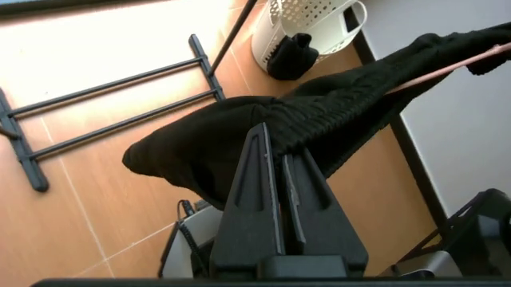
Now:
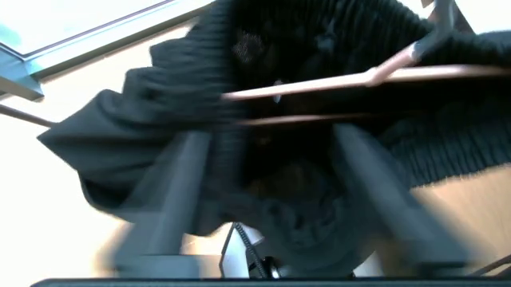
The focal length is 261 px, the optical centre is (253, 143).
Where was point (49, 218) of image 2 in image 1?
out of view
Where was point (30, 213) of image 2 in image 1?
out of view
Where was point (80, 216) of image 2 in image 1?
out of view
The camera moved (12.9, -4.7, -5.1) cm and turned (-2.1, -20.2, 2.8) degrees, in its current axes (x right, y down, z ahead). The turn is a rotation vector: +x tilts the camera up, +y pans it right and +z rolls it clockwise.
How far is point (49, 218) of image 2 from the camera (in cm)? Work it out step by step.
Same point in image 1: out of view, so can't triangulate
Depth ≈ 119.4 cm
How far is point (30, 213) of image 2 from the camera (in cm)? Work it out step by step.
Same point in image 1: out of view, so can't triangulate
Depth ≈ 119.6 cm
